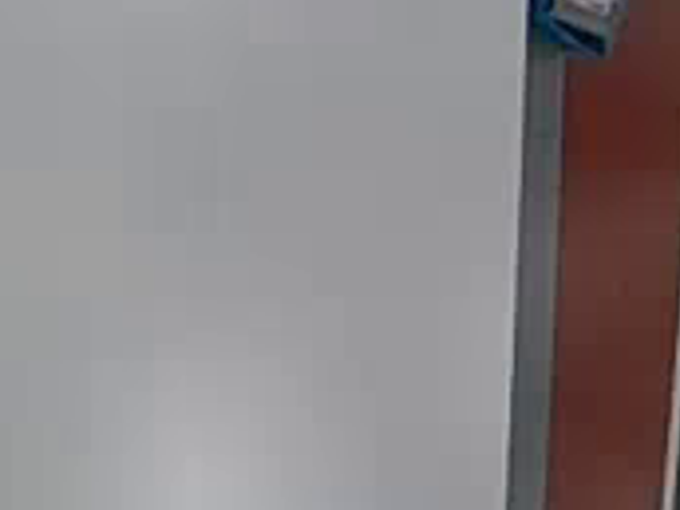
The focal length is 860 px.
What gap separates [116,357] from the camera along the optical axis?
288mm

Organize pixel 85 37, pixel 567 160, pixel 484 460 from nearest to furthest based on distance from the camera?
pixel 85 37, pixel 484 460, pixel 567 160

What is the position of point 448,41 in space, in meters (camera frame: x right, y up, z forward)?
(0.048, 0.097, 0.407)

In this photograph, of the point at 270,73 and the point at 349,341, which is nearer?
the point at 270,73

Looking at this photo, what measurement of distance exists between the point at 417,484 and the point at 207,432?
14.5 centimetres

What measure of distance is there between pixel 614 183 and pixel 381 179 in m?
2.18

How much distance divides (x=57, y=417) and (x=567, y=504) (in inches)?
92.96

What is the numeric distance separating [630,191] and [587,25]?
2.198ft

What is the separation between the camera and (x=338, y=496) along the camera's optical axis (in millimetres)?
383

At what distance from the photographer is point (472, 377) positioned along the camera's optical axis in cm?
45.0

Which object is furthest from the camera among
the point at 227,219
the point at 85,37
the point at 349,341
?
the point at 349,341

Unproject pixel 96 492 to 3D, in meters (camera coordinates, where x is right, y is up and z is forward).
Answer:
(-0.085, -0.083, 0.288)

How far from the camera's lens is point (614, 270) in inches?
98.15

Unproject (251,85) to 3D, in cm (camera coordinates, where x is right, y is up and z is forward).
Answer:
(-3.4, 6.3, 32.2)

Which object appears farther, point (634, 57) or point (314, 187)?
point (634, 57)

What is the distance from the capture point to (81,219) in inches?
10.79

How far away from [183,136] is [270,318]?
8.2 centimetres

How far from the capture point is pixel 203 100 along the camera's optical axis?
1.003ft

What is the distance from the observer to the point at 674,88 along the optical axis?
266.4 centimetres

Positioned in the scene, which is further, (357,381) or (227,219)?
(357,381)

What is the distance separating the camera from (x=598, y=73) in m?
2.30

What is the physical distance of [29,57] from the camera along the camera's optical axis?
0.837 feet

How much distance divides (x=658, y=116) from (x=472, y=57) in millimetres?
2364
